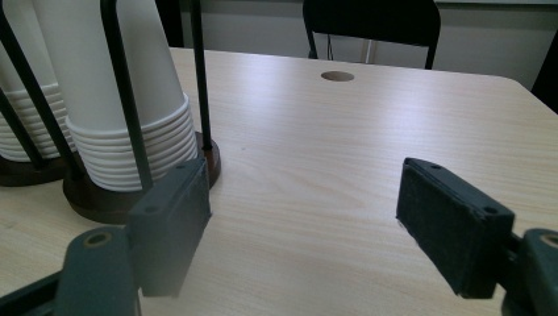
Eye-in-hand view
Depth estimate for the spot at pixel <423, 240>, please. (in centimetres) Estimated at 9.0 centimetres.
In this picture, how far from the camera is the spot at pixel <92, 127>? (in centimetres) Maybe 16.1 centimetres.
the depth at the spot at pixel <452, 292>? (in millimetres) The depth is 139 millimetres.
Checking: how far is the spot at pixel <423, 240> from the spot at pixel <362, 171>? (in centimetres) About 13.6 centimetres.
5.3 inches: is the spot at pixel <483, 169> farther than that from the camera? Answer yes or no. Yes
